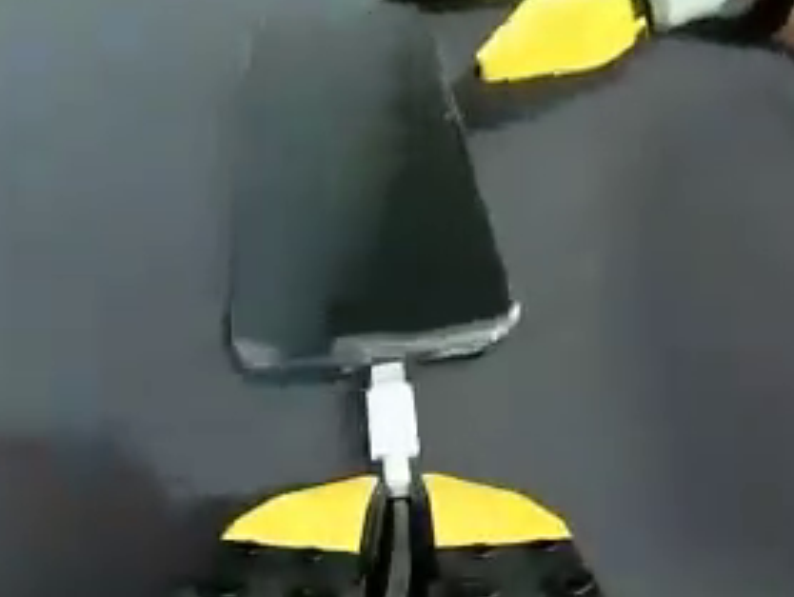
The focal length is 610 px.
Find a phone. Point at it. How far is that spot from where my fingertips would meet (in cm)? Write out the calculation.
Where the fingertips would meet: pixel (372, 445), depth: about 12.4 cm
Phone: pixel (367, 264), depth: about 17.0 cm
Forward = object depth - fingertip depth = 17.0 - 12.4 = 4.6 cm
Right of the fingertips: about -0.2 cm
Down from the fingertips: about -3.6 cm
Total distance = sqrt(forward^2 + right^2 + down^2) = sqrt(4.6^2 + (-0.2)^2 + (-3.6)^2) = 5.8 cm
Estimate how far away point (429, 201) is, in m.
0.184
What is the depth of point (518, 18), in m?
0.179
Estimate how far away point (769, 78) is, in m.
0.253
